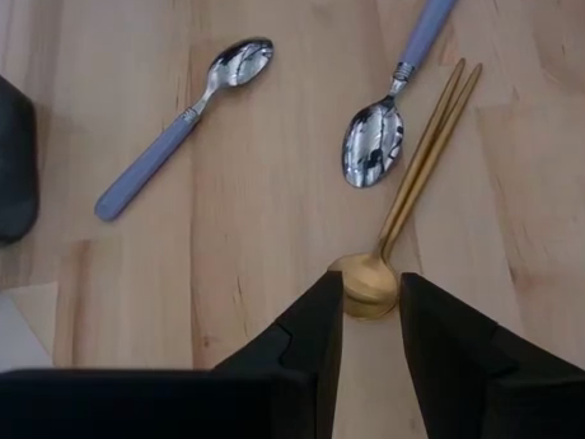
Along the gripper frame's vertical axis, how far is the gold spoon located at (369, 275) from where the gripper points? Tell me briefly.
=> It's 4.4 cm down in the gripper's frame.
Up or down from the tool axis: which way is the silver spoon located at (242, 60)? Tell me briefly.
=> Move up.
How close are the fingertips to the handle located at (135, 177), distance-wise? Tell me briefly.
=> Around 22.3 cm, I'd say.
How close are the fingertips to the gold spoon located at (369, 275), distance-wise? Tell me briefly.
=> Around 10.8 cm, I'd say.
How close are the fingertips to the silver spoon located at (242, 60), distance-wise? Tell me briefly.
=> Around 23.1 cm, I'd say.
